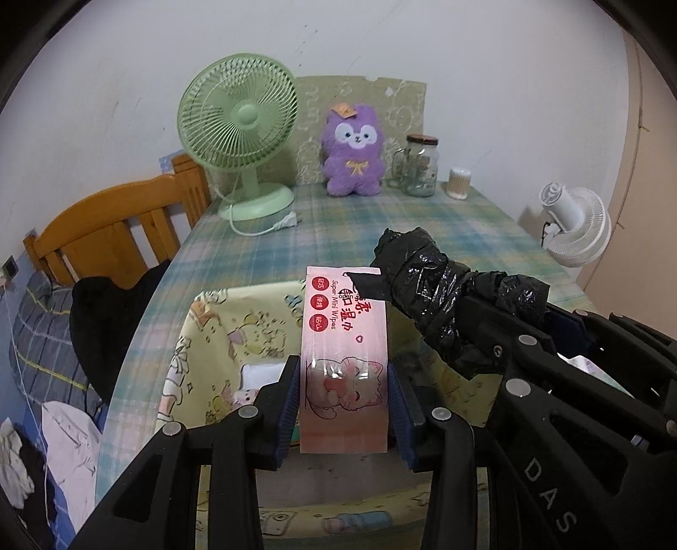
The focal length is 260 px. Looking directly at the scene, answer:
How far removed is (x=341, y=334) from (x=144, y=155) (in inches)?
28.73

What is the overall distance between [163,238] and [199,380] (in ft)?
2.181

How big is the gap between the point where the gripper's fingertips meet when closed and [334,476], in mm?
106

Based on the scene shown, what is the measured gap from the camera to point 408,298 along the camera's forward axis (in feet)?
0.419

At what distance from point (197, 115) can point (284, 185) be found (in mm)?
340

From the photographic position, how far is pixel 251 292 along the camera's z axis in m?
0.178

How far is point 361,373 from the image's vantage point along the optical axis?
112mm

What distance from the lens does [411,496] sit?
8.9 centimetres

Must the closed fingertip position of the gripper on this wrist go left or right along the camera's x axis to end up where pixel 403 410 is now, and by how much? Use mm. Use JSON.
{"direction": "right", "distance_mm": 21}

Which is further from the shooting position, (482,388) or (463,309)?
(482,388)

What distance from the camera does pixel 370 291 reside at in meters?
0.130

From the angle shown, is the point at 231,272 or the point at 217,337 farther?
the point at 231,272

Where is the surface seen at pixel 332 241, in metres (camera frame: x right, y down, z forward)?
(-0.014, -0.088, 0.411)

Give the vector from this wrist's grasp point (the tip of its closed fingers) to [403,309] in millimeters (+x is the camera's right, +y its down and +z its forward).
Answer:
(32, -28, 2)

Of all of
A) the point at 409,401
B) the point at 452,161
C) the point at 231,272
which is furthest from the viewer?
the point at 452,161

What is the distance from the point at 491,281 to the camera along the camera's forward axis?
103mm

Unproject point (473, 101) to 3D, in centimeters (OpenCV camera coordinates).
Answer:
(35.5, -52.2, 48.5)

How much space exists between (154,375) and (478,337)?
1.001 ft

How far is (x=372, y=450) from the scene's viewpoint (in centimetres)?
10.4

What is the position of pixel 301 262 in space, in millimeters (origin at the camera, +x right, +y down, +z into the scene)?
(-58, -49, 372)

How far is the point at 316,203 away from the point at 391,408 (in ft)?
1.622

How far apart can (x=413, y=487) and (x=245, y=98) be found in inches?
20.55

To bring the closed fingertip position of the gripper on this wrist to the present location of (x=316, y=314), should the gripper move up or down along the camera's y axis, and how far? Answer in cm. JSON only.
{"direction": "up", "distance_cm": 2.6}

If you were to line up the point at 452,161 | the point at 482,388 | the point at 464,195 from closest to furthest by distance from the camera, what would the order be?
1. the point at 482,388
2. the point at 464,195
3. the point at 452,161

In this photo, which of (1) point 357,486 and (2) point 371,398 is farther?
(1) point 357,486

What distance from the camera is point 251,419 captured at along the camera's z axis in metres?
0.072

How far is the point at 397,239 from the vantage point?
0.141 m
